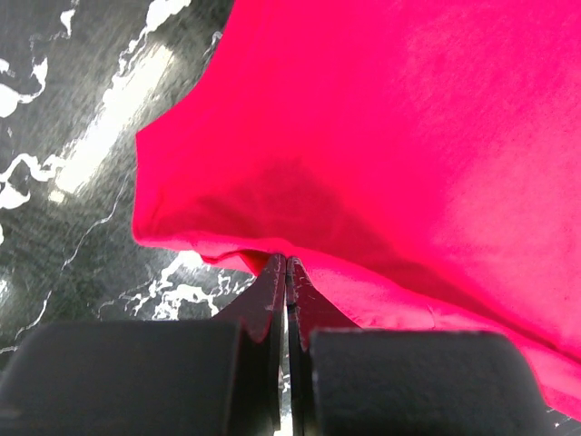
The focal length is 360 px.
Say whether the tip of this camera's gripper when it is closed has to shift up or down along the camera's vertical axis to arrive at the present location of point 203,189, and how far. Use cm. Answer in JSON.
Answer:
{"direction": "up", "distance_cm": 4.1}

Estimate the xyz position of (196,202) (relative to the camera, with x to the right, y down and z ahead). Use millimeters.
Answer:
(-66, -13, 247)

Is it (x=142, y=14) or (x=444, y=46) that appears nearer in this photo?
(x=142, y=14)

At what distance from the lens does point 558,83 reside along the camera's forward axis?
0.257 m

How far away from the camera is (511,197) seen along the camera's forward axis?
291mm

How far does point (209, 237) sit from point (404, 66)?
0.175 meters

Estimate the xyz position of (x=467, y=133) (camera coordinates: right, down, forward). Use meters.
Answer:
(0.130, -0.065, 0.261)

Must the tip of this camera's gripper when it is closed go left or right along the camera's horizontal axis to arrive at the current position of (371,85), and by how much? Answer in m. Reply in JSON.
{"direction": "right", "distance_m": 0.055}

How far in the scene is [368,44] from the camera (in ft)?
0.740

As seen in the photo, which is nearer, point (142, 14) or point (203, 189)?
point (142, 14)

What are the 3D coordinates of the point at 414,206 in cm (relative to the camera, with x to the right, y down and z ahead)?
(9.7, -1.2, 27.9)

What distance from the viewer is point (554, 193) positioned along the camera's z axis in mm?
297

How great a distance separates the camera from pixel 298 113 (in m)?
0.234

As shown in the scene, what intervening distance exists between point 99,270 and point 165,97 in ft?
0.449

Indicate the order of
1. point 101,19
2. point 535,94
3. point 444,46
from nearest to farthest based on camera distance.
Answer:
point 101,19
point 444,46
point 535,94

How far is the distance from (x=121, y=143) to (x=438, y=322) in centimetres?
29.7

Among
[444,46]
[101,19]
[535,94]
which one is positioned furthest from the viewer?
[535,94]

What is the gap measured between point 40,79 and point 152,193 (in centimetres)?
9.1

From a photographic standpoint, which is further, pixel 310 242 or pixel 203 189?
pixel 310 242

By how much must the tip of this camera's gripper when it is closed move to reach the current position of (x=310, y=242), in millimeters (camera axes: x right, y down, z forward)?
(16, -3, 126)

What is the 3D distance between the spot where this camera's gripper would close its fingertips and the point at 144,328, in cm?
11.6

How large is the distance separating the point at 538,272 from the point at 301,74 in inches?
11.25

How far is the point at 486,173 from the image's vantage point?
10.93 inches

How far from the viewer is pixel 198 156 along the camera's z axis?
23.6 cm

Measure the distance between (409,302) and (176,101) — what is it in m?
0.247

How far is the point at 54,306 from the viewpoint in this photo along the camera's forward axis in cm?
26.8

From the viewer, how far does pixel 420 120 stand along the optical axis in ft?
0.822
